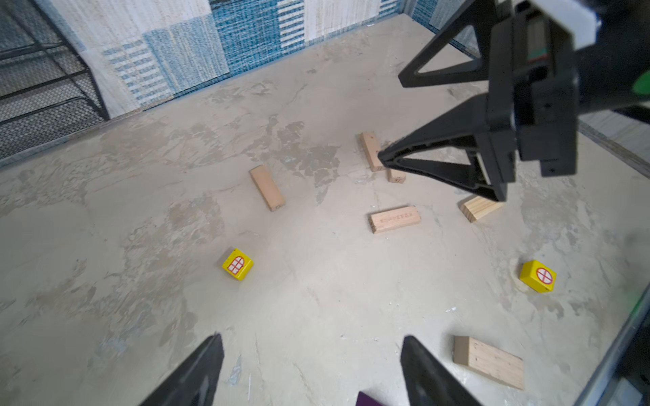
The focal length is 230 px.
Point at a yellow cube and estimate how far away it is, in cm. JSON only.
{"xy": [538, 276], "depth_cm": 31.0}
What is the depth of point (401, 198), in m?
0.38
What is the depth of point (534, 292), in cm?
31.9
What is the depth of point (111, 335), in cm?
28.1
